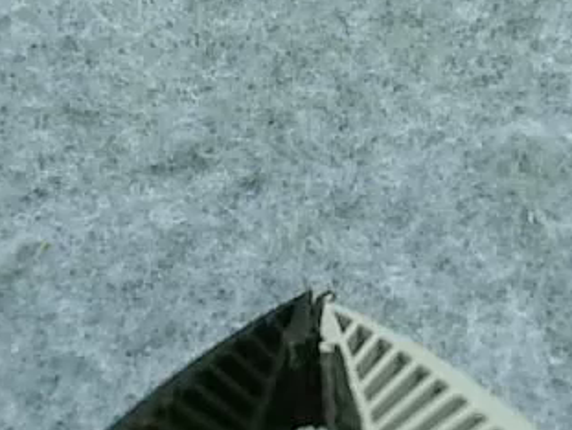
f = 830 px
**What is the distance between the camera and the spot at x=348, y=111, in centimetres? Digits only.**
14.0

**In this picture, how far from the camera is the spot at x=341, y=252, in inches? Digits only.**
5.5

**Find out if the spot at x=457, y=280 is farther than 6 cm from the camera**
Yes.

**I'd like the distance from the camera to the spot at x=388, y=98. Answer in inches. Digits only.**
5.5

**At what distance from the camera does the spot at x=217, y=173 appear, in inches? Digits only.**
5.6

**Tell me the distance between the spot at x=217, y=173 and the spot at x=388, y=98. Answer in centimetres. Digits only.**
3.2

